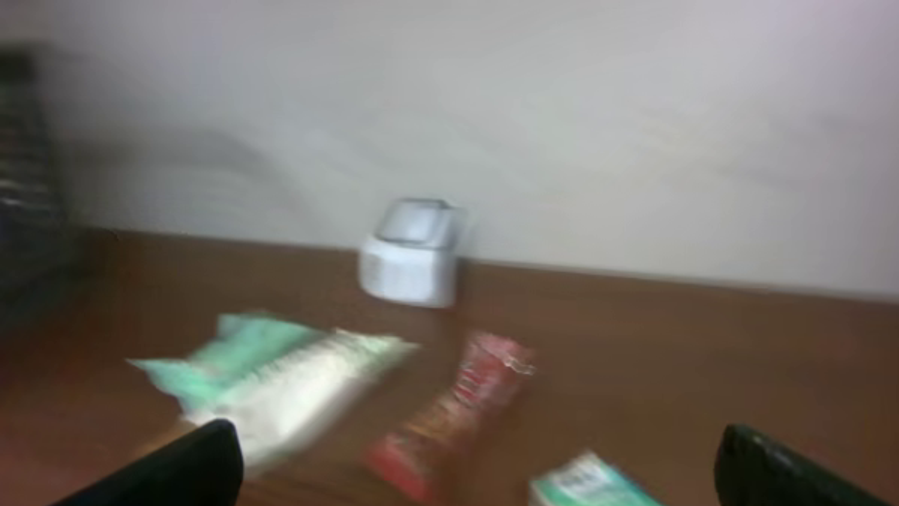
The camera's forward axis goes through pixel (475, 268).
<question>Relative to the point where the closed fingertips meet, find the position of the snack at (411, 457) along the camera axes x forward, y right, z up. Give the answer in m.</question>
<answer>(0.232, -0.043, -0.092)</answer>
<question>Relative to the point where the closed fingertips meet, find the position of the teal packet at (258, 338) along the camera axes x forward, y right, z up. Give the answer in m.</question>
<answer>(0.343, -0.195, -0.028)</answer>
